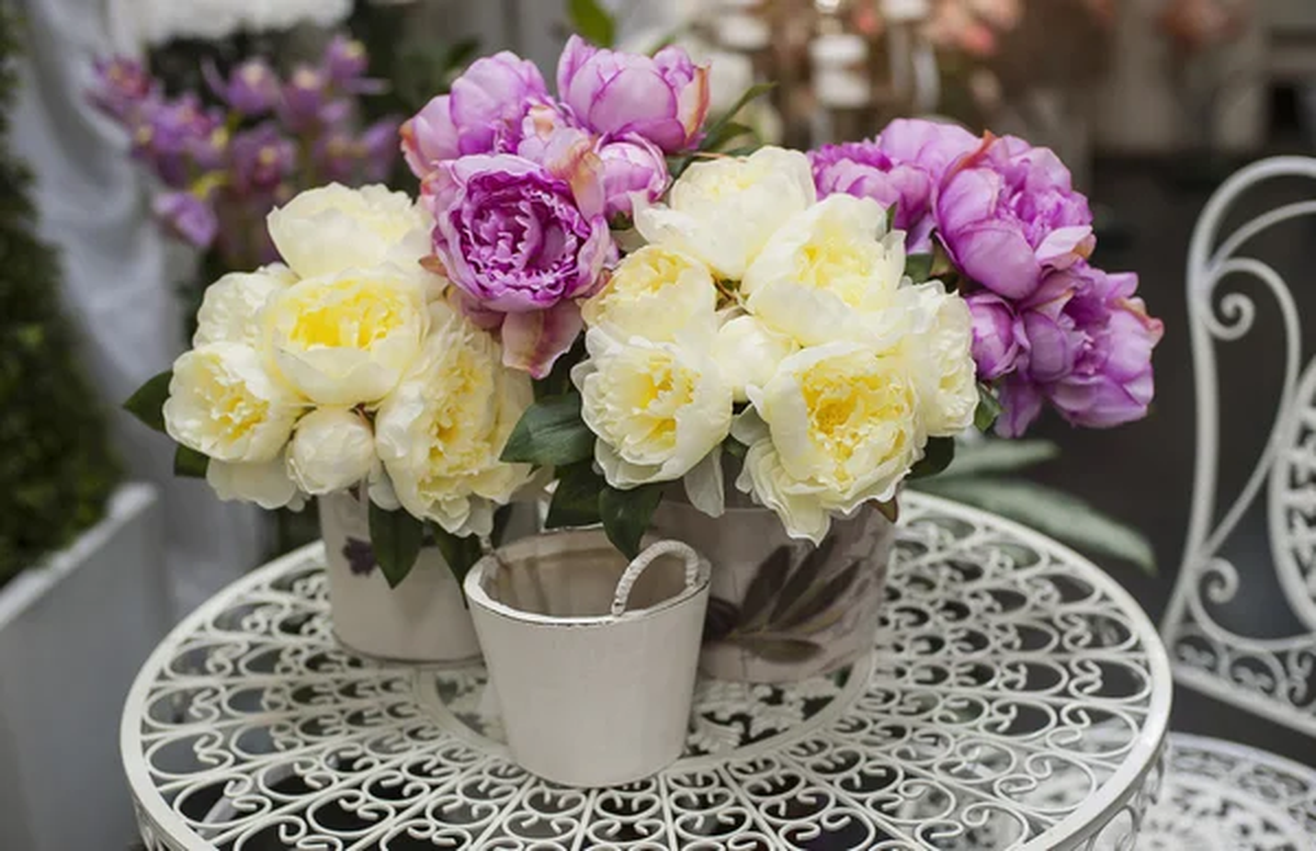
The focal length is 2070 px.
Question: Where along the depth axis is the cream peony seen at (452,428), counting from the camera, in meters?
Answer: 1.117 meters

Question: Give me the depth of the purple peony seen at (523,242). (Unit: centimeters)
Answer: 105.9 centimeters

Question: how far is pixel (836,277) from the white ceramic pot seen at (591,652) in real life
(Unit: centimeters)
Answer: 23.3 centimeters

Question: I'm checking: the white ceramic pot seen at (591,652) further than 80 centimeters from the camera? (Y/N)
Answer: Y

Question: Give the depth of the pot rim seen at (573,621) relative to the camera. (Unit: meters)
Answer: 1.075 meters

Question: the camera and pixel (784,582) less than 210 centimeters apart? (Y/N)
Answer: Y

